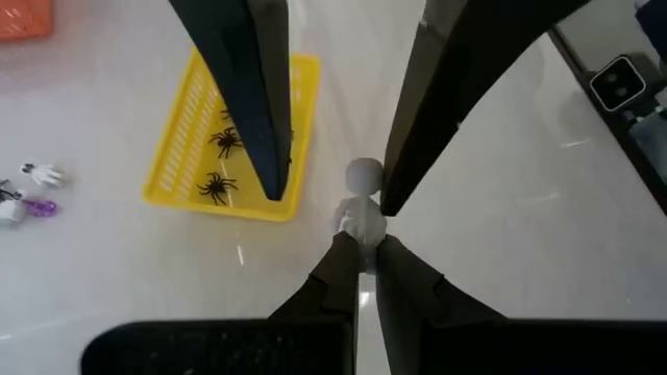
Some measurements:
| depth of point (383, 178) | 103 millimeters. |
| point (645, 124) depth | 347 millimeters. |
| camera proximity point (59, 333) vs point (464, 145) | Point (59, 333). |
| point (491, 168) distance to camera | 333 millimeters. |
| point (630, 315) z distance from camera | 290 millimeters. |
| point (192, 259) camera distance | 280 millimeters. |
